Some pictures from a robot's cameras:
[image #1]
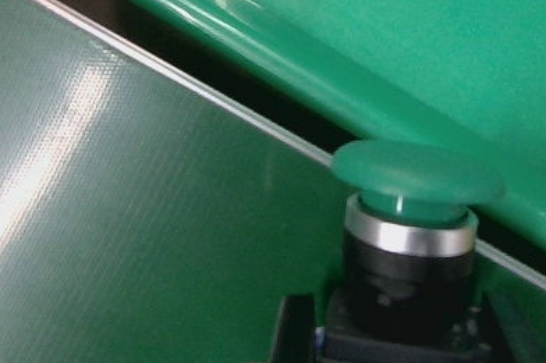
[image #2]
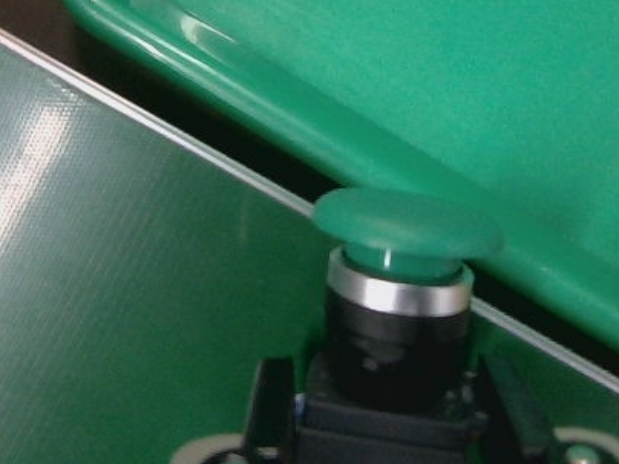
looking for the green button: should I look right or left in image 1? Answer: right
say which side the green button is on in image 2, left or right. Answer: right
